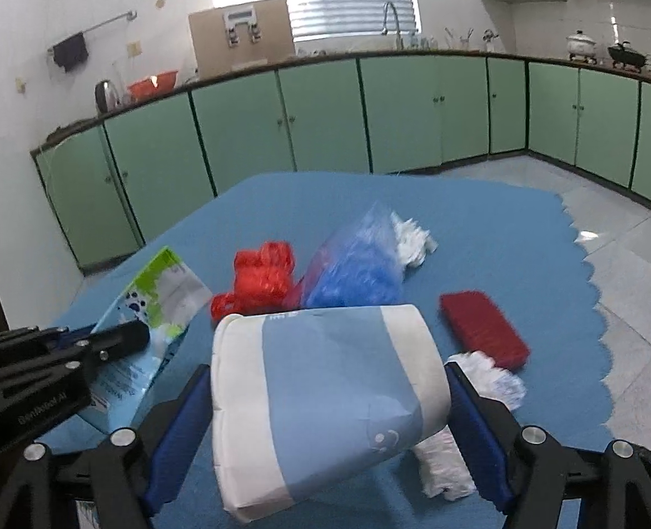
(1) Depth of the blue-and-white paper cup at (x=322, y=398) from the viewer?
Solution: 97 mm.
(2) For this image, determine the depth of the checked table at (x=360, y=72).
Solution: Can't see any checked table.
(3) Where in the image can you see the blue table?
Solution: (x=495, y=242)
